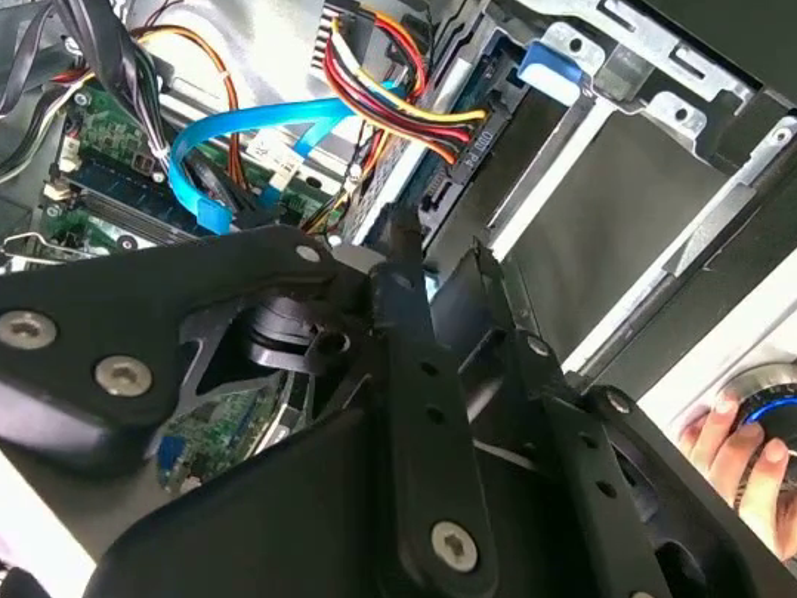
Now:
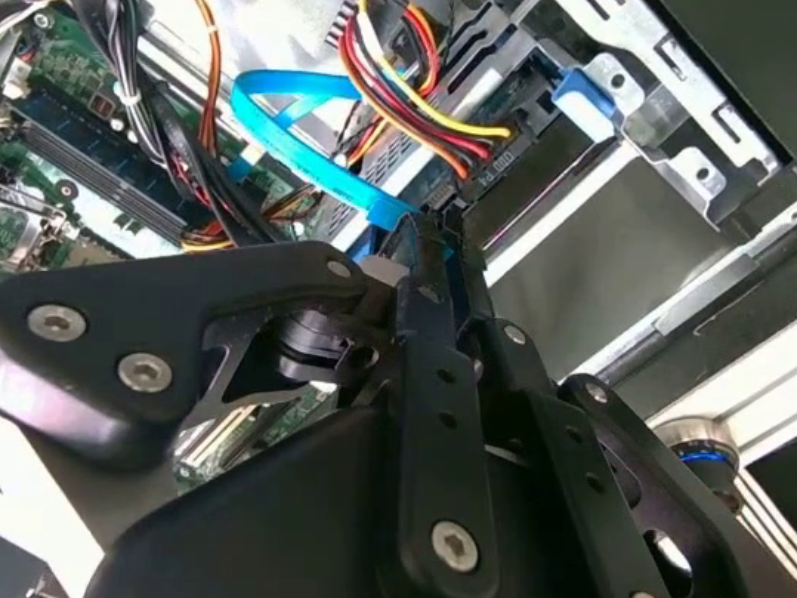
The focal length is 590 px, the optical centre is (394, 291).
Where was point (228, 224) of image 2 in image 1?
hidden
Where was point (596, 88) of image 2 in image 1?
[558, 55]
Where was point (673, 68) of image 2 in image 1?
[621, 23]
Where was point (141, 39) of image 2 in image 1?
[164, 96]
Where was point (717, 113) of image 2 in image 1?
[675, 54]
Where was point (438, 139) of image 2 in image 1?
[424, 133]
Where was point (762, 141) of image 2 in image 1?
[727, 72]
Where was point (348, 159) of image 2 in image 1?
[363, 167]
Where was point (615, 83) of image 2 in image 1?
[574, 48]
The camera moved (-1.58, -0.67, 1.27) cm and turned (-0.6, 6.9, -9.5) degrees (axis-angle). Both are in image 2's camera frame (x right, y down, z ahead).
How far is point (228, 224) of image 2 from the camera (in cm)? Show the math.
Match in image 1: hidden, so can't triangulate
Depth ≈ 24.5 cm
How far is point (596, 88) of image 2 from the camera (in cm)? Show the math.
Match in image 1: (558, 55)
Lens distortion: small
With the camera's turn undone = (558, 55) rotated by (0.6, -6.9, 9.5) degrees = (520, 79)
Disparity in x = 520 - 596 = -76 px
Pixels from centre = 520 - 394 = 126 px
Depth = (focal length × move right - pixels from centre × move ahead) / disparity = (590 × (-1.58) - 126 × 1.27) / (-76) = (-932.2 - 160.02) / (-76) = -1092.22 / (-76) = 14.4 cm
